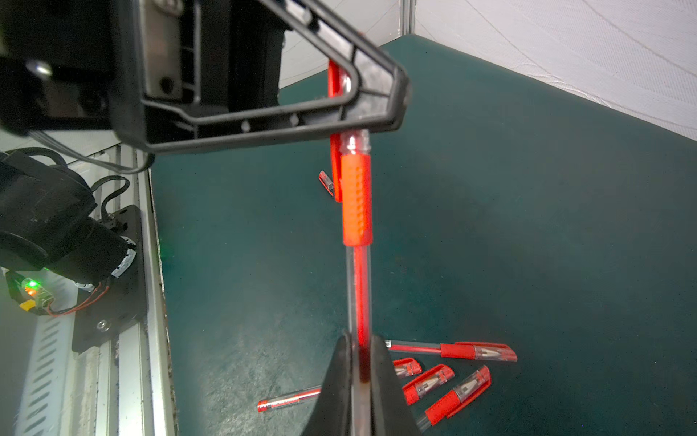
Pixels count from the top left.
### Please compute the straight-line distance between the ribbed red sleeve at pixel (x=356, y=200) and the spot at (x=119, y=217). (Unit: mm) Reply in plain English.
The distance is about 465 mm.

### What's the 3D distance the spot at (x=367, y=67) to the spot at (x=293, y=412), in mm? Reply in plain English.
Around 258 mm, point to point.

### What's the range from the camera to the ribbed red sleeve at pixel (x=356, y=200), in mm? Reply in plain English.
Estimated at 80 mm.

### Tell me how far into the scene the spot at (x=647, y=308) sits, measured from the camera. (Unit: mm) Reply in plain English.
242 mm from the camera.

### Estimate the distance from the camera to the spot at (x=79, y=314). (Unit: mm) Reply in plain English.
Its depth is about 281 mm.

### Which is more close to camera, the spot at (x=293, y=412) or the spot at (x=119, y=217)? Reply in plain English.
Going with the spot at (x=293, y=412).

